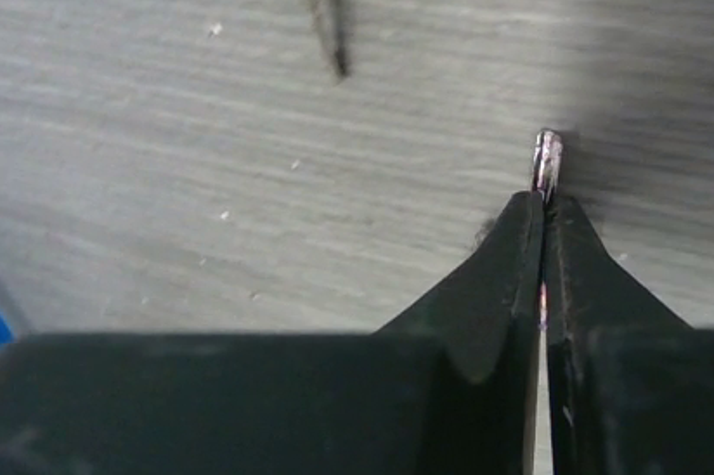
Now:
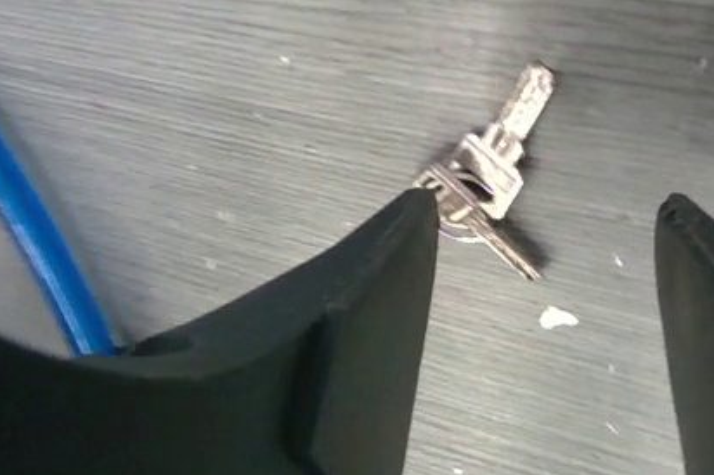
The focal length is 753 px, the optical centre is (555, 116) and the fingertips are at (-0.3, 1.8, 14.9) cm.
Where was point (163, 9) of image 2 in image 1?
[108, 160]
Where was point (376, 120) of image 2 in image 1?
[316, 278]
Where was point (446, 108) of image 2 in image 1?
[381, 274]
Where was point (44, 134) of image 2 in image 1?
[4, 259]
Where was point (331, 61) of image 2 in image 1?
[269, 221]
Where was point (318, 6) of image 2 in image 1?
[253, 171]
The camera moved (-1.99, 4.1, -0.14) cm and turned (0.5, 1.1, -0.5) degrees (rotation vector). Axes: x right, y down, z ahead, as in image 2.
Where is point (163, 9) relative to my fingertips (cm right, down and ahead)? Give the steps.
Same point in image 1: (108, 160)
Lens distortion: small
With the camera's turn undone = (108, 160) rotated by (-0.5, -1.1, 0.5) degrees = (88, 163)
Disparity in y = 163 - 9 = 154 px
Pixels from centre = 163 - 116 = 47 px
Depth = (focal length × move down - pixels from centre × move ahead) / disparity = (753 × 4.1 - 47 × (-0.14)) / 154 = (3087.3 - (-6.58)) / 154 = 3093.88 / 154 = 20.1 cm
Right of the camera = (x - centre x) × depth / focal length = (163 - 555) × 20.1 / 753 = -10.5 cm
Down from the camera = (y - centre y) × depth / focal length = (9 - 116) × 20.1 / 753 = -2.9 cm
Offset = (right, down, depth) - fingertips = (-10.5, -2.9, 20.1) - (-0.3, 1.8, 14.9) = (-10.2, -4.7, 5.2) cm
Would closing now pinch that exact spot? no
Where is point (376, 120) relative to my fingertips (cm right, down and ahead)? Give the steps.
Same point in image 1: (316, 278)
Lens distortion: small
With the camera's turn undone = (316, 278) rotated by (-0.5, -1.1, 0.5) degrees = (298, 284)
Disparity in y = 284 - 120 = 164 px
Pixels from centre = 284 - 116 = 168 px
Depth = (focal length × move down - pixels from centre × move ahead) / disparity = (753 × 4.1 - 168 × (-0.14)) / 164 = (3087.3 - (-23.52)) / 164 = 3110.82 / 164 = 19.0 cm
Right of the camera = (x - centre x) × depth / focal length = (376 - 555) × 19.0 / 753 = -4.5 cm
Down from the camera = (y - centre y) × depth / focal length = (120 - 116) × 19.0 / 753 = 0.1 cm
Offset = (right, down, depth) - fingertips = (-4.5, 0.1, 19.0) - (-0.3, 1.8, 14.9) = (-4.2, -1.7, 4.1) cm
Would closing now pinch that exact spot? no
